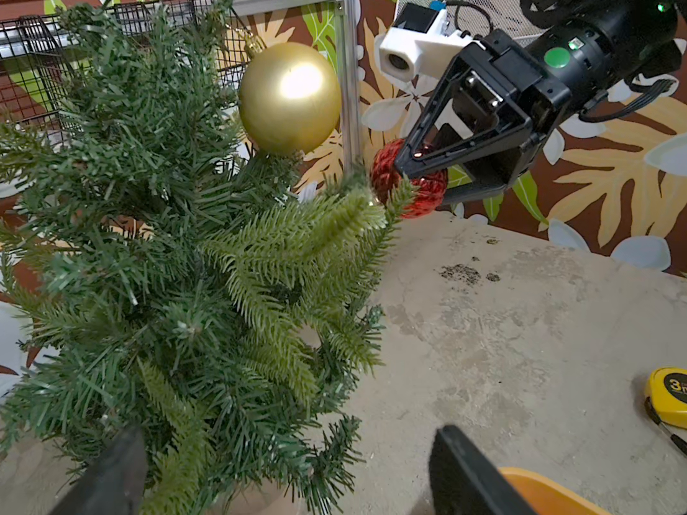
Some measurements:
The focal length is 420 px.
**Is it wrong to say that the red ornament at <432, 186> sits left of the gold ornament at <291, 100> from the camera's point of view?**
yes

**Tap the gold ornament at <291, 100> on its side farthest from the red ornament at <432, 186>. Does it scoot left or right as the camera sees it?**
right

